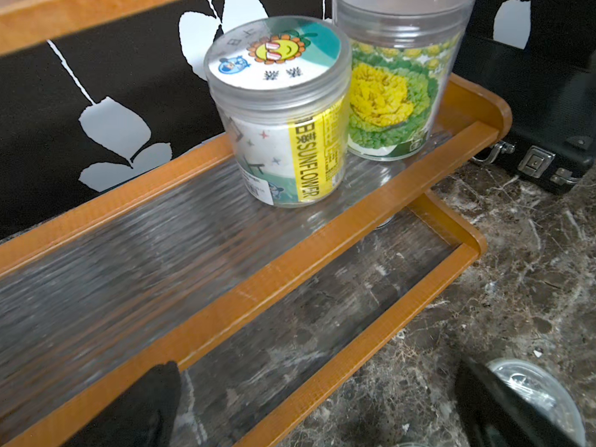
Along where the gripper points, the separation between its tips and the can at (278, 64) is 0.103 metres.
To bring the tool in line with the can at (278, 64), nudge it left.
